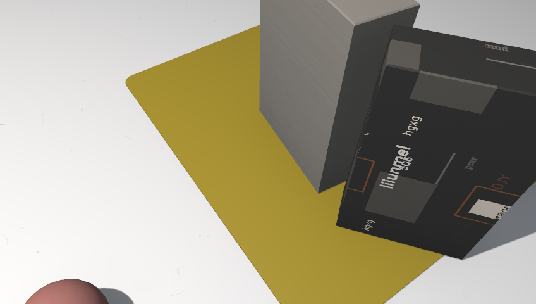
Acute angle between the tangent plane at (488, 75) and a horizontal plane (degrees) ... 0°
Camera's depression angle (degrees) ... 52°
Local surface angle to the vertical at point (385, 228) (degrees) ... 0°
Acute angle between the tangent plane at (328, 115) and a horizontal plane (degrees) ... 90°
